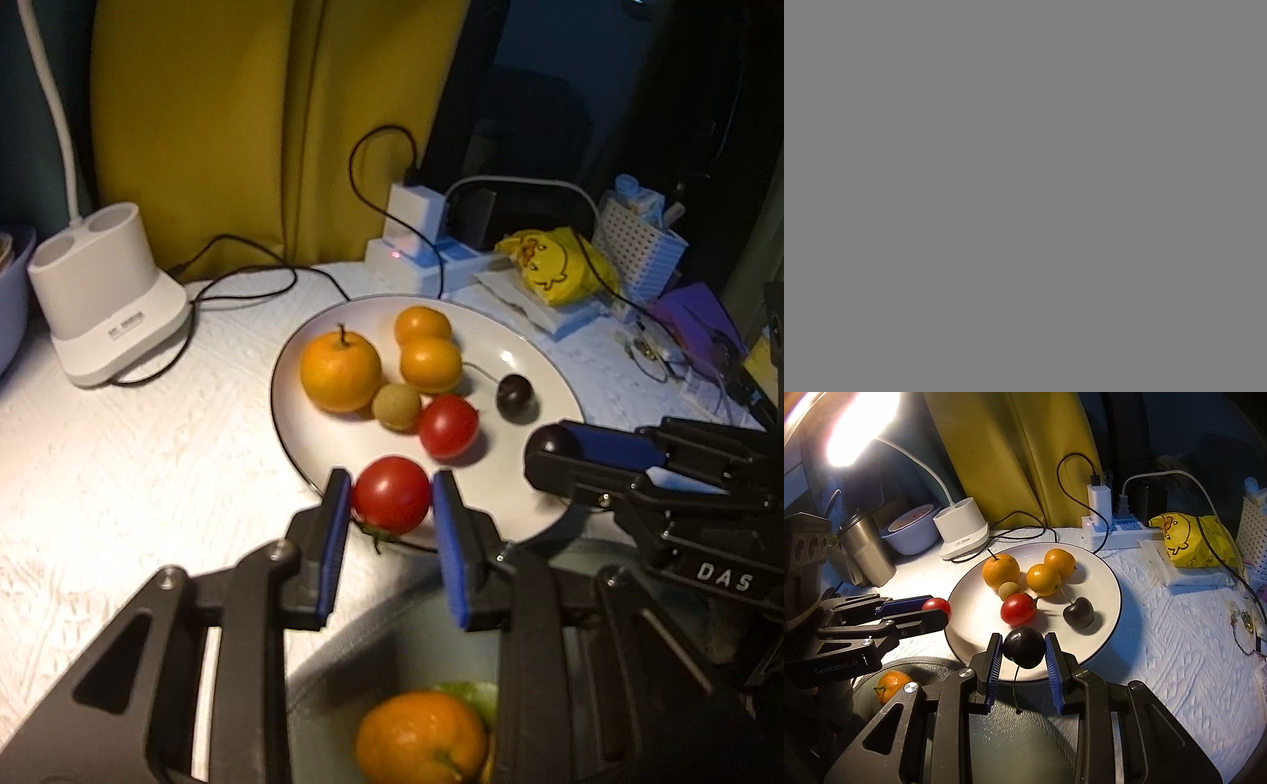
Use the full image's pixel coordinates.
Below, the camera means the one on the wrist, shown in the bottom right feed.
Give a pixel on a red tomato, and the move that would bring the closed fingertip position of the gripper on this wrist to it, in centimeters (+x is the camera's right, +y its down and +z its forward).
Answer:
(1018,609), offset (-0.5, -1.9, 3.5)

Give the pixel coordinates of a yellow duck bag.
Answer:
(1192, 540)

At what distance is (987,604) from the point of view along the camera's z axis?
21.1 cm

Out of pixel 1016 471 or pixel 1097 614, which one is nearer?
pixel 1097 614

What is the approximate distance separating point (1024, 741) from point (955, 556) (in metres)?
0.301

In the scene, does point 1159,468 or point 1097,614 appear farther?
point 1159,468

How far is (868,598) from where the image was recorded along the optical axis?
0.448 ft

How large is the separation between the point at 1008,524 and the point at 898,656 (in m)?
0.307

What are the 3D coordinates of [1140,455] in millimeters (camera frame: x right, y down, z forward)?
(201, -228, 207)

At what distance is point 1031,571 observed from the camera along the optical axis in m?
0.193

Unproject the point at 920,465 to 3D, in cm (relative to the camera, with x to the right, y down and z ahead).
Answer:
(-17.4, -21.0, 22.7)

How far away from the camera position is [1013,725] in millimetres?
114

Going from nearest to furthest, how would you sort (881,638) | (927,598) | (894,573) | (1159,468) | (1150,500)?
(881,638) → (927,598) → (1150,500) → (1159,468) → (894,573)

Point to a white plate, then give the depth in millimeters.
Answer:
(1103, 584), 175 millimeters

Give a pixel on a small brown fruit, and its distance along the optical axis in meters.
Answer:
(1008,588), 0.190 meters

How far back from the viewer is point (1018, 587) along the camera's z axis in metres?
0.191

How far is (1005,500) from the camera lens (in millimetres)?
318

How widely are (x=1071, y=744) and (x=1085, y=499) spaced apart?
310mm

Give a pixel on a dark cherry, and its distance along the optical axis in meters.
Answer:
[1078,616], 0.151 meters

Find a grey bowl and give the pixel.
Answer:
(1026, 730)

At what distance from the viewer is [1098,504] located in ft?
0.740

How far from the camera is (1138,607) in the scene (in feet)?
0.546

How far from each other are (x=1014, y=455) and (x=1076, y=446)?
95 millimetres
